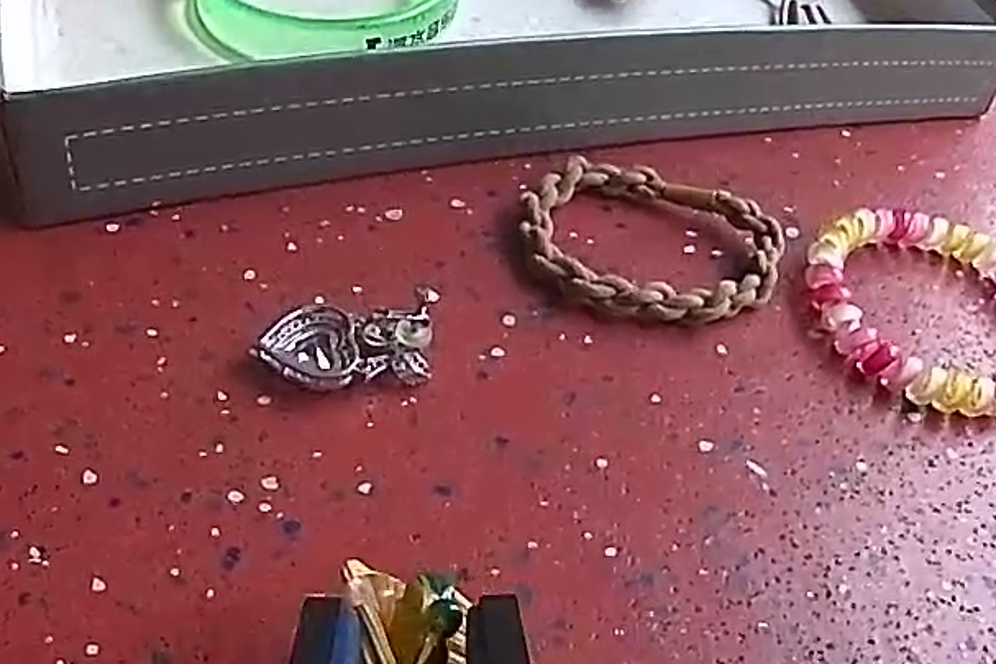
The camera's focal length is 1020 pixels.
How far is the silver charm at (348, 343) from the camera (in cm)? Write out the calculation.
Actual span ≈ 3.5 cm
Endpoints: (249, 351), (433, 337)
Span in pixels = √((433 - 249)² + (351 - 337)²) = 185 px
Distance from the camera = focal length × actual span / span in pixels = 1020 × 3.5 / 185 = 19.3 cm
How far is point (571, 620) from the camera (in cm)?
16.9
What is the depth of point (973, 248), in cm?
23.5
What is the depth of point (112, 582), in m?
0.17
